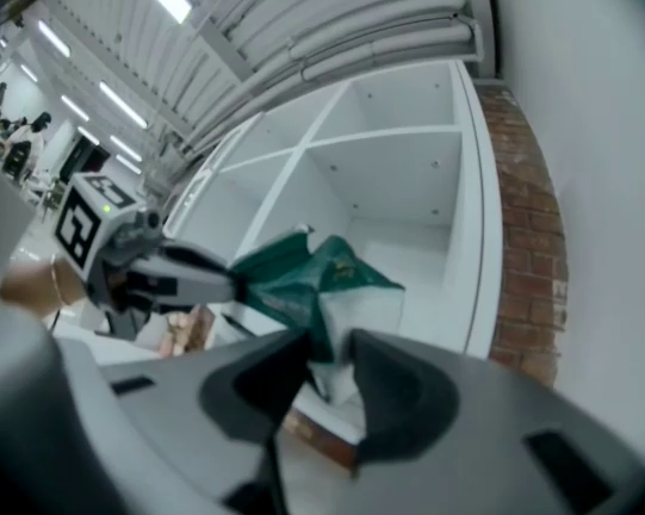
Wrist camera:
(1) Estimate, in the real 3D scene, the distance from the point at (246, 91) to the point at (280, 216). (Unit: inches)
Solution: 61.8 in
(2) Find a shelf. Give the pixel, then the depth in inches. (Use "none" if it's out of view.)
Solution: (419, 261), 14.3 in
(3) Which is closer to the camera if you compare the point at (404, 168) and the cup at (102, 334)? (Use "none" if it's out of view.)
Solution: none
(4) Please report the distance between the lens and the point at (407, 86). (Unit: inches)
Solution: 12.3 in
